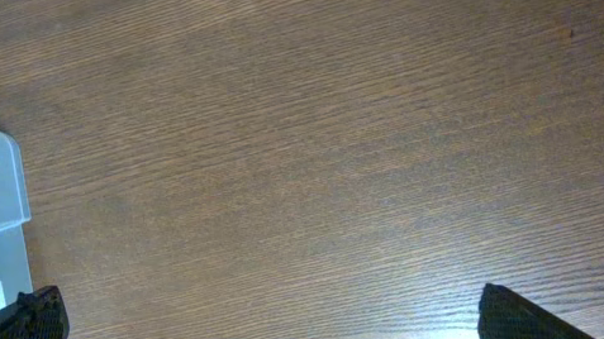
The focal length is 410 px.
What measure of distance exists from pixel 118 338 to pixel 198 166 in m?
0.147

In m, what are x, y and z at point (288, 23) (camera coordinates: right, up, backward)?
(-0.011, 0.112, -0.311)

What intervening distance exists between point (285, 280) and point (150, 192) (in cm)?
12.3

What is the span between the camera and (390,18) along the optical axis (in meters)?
0.313

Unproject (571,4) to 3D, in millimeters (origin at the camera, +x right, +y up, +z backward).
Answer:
(197, 122, -316)

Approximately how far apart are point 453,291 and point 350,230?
0.087 m

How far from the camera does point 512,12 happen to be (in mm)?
315

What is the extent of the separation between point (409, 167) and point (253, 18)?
16.3 centimetres

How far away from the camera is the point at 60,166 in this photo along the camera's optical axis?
12.04 inches

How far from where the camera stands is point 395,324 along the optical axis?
12.26 inches

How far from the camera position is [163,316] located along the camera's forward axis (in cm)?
30.7

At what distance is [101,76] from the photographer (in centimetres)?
30.7

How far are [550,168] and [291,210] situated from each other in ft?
0.624

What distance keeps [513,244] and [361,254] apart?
0.110 metres

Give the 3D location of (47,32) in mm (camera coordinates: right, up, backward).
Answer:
(-203, 110, -306)

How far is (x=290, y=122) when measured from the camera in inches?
12.22

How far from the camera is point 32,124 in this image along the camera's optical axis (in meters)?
0.306

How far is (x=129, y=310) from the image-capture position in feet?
1.006
